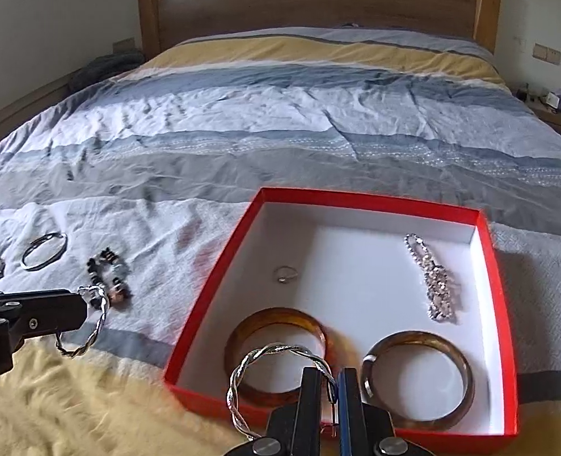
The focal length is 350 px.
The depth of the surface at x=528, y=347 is 19.9 cm.
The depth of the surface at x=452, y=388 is 19.0 cm.
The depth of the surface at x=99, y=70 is 166.5 cm.
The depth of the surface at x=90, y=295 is 29.4 cm.
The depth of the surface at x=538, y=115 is 120.6 cm.
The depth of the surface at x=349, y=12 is 145.1 cm.
